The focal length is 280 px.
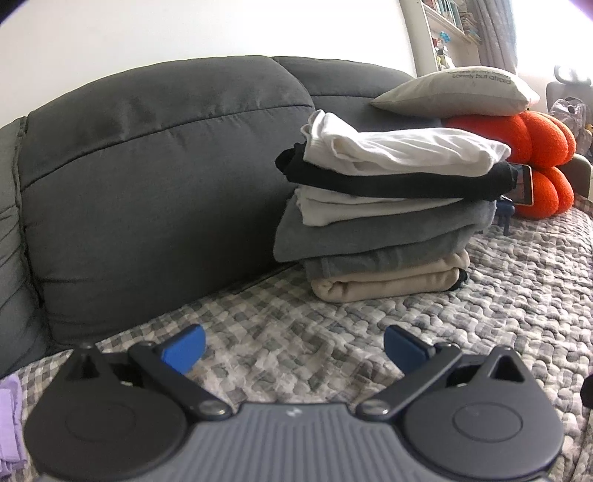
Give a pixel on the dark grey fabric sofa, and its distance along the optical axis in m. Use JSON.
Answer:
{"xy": [155, 178], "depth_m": 0.348}

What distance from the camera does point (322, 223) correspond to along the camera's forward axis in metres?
0.27

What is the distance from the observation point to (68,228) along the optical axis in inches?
11.87

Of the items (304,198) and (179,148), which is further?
(179,148)

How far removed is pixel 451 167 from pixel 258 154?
0.30 metres

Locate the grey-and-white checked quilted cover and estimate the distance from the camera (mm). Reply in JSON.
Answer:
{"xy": [370, 333], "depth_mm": 267}

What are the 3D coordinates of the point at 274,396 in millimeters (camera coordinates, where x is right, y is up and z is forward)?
(-16, -115, 217)

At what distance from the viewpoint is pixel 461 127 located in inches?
18.91

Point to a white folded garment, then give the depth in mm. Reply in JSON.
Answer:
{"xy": [400, 148], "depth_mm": 209}

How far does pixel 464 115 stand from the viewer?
46.5cm

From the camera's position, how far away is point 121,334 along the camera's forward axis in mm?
311

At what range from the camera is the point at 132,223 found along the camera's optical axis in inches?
13.03

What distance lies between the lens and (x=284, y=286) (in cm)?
37.3

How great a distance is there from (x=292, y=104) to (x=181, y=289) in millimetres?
388

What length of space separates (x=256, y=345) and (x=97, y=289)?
231 millimetres

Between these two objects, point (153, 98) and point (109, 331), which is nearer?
point (109, 331)

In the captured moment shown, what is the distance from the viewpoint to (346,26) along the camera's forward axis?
758mm

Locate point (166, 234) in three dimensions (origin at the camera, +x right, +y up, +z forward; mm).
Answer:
(-171, 37, 347)

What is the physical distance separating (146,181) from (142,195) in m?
0.02

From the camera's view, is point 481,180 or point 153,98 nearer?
point 481,180
